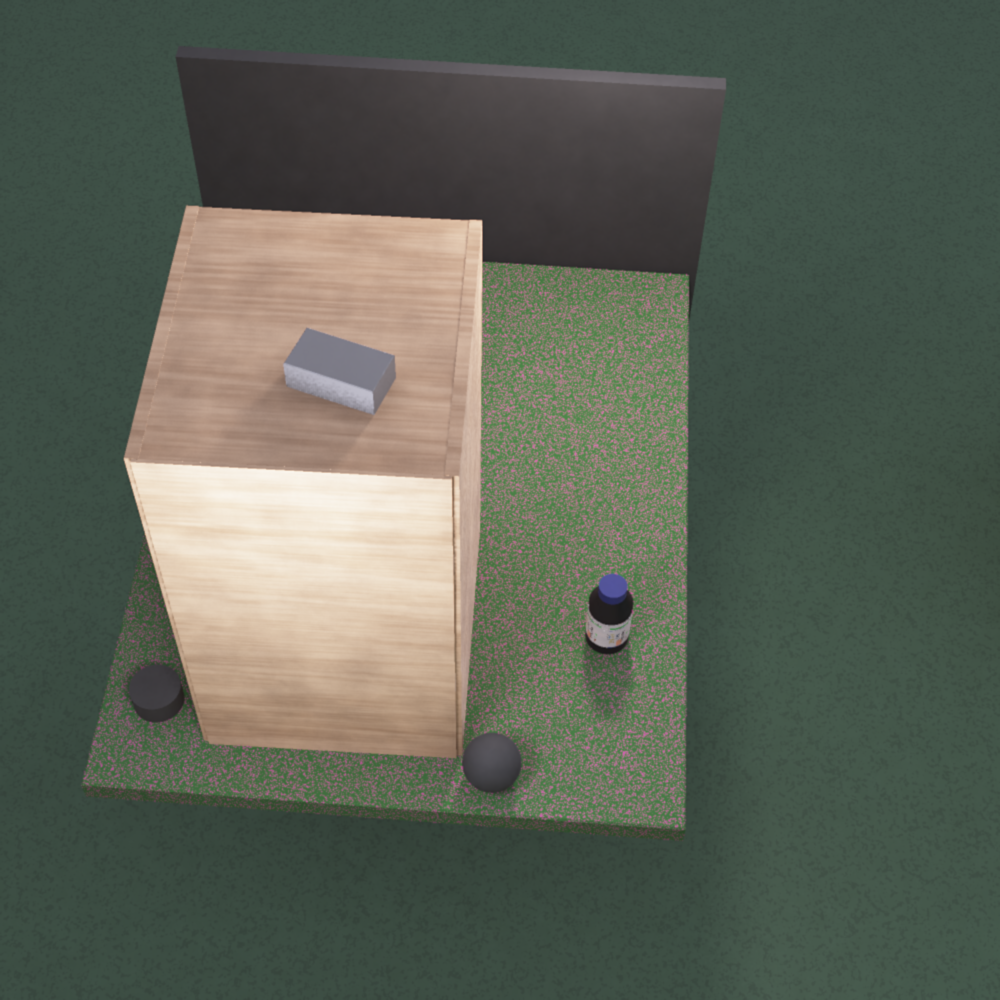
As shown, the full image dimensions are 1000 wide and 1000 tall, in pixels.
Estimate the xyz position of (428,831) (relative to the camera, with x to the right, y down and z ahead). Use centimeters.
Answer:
(-11.5, 53.3, 258.4)

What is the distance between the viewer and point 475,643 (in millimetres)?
1755

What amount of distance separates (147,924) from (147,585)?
2.966 feet

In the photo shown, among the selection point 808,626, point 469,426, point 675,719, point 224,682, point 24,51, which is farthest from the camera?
point 24,51

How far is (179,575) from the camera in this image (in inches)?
55.95

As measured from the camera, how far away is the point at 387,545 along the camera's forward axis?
1365 mm

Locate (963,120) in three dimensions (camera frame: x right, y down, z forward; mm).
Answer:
(1044, -855, 3623)

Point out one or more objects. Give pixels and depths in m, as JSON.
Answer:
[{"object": "box", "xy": [340, 371], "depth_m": 1.311}, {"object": "bottle", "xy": [609, 615], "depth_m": 1.691}]

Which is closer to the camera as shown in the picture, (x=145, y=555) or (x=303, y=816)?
(x=145, y=555)

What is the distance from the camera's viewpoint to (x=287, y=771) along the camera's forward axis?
1.661 m

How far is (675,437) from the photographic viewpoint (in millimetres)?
1929

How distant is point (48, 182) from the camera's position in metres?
3.463

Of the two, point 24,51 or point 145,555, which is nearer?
point 145,555

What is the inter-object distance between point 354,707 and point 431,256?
0.462 meters

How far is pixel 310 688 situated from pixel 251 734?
12.4 cm

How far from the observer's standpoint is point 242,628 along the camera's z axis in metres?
1.488

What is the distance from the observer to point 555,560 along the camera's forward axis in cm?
182.1

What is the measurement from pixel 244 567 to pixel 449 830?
1280 mm
